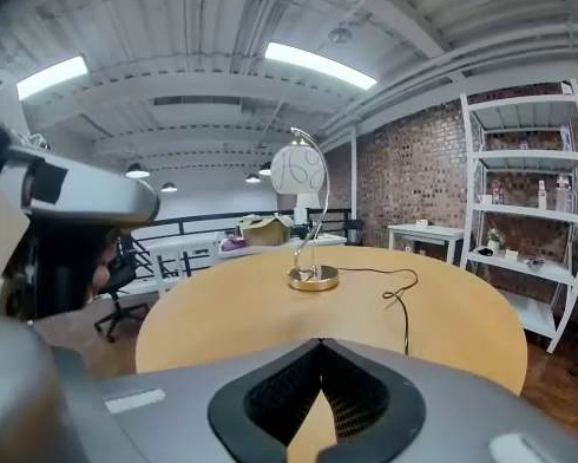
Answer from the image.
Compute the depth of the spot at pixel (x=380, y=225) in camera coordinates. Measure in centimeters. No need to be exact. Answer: I'd say 273 cm.
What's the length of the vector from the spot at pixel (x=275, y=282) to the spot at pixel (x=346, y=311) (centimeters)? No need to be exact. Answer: 25 cm or so.
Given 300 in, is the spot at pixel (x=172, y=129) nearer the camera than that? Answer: yes
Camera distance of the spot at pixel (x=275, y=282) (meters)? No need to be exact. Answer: Maybe 0.52 m.
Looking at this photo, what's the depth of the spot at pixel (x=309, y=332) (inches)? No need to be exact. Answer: Depth: 11 in.
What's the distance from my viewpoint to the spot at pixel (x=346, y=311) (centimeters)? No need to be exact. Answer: About 33 cm.
